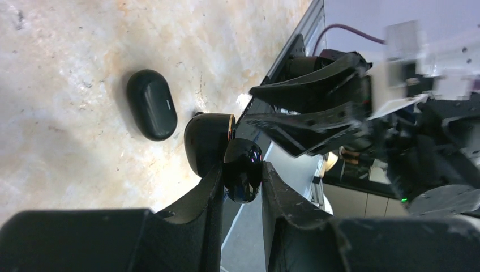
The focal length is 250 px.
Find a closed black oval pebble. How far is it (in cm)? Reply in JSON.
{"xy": [150, 105], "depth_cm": 21.0}
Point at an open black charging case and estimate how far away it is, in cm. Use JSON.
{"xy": [208, 142], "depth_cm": 13.9}
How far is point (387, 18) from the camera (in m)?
0.637
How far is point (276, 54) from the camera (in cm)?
46.8
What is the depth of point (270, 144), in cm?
49.0
